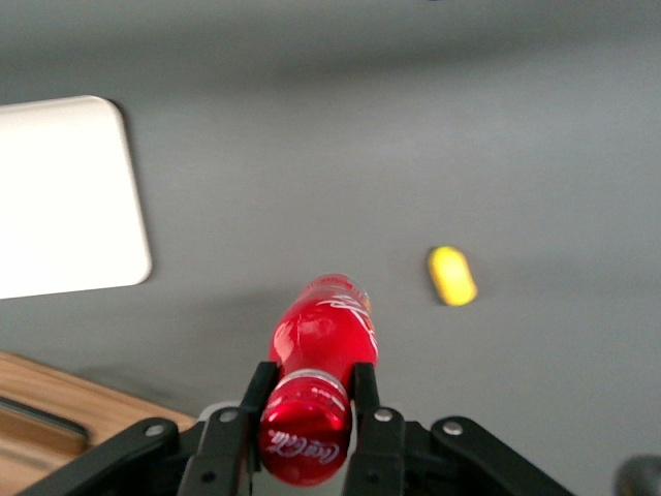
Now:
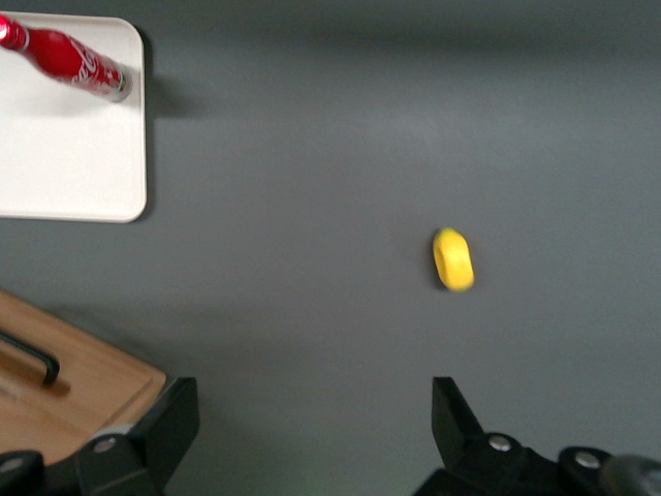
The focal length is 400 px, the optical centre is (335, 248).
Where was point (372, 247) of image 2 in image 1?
[370, 273]
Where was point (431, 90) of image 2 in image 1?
[405, 111]
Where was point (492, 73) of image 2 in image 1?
[464, 83]
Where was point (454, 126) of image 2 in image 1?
[434, 142]
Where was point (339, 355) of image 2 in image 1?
hidden
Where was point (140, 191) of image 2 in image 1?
[144, 254]
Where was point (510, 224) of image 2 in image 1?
[506, 230]
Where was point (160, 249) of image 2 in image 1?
[170, 304]
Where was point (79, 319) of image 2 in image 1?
[108, 378]
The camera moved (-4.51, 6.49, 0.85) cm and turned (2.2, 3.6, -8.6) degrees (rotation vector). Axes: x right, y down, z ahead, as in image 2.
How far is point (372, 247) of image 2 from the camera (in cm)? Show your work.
In image 1: (370, 273)
Lens distortion: small
With the camera's turn undone = (370, 273) rotated by (-2.2, -3.6, 8.6) degrees = (340, 291)
Shift in y = 291 - 247 = 44 px
Pixels from centre = 291 - 248 = 43 px
Depth = (focal length * move down - pixels from centre * move ahead) / shift = (400 * 6.49 - 43 * 0.85) / 44 = (2596 - 36.55) / 44 = 2559.45 / 44 = 58.2 cm
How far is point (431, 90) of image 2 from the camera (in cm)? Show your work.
In image 1: (405, 111)
Lens distortion: small
With the camera's turn undone = (405, 111) rotated by (-2.2, -3.6, 8.6) degrees = (397, 139)
Shift in y = 139 - 90 = 49 px
Pixels from centre = 139 - 248 = -109 px
Depth = (focal length * move down - pixels from centre * move ahead) / shift = (400 * 6.49 - (-109) * 0.85) / 49 = (2596 - (-92.65)) / 49 = 2688.65 / 49 = 54.9 cm
